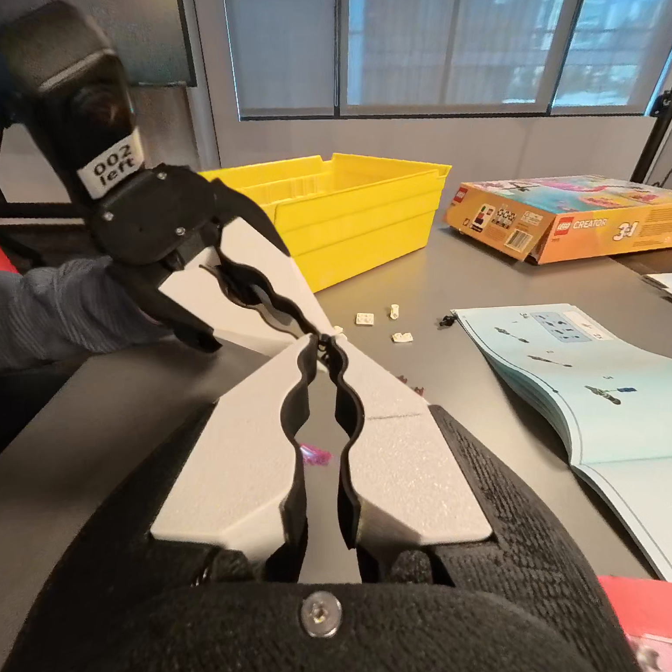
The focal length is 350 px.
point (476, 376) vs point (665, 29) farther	Point (665, 29)
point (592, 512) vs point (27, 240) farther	Point (27, 240)
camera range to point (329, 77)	2.67 m
